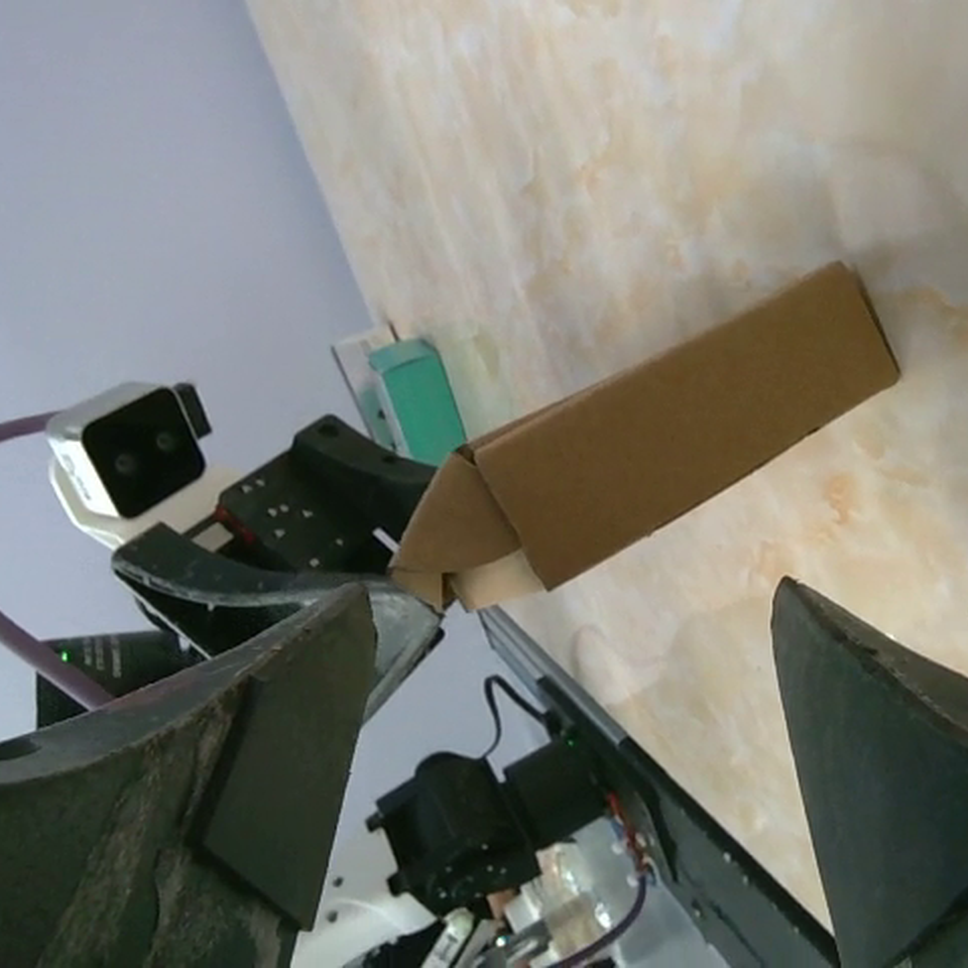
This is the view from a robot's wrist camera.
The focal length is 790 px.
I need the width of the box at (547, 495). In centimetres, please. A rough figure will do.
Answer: 3cm
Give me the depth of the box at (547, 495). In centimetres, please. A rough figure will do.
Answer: 14cm
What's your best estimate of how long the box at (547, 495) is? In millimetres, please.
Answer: 105mm
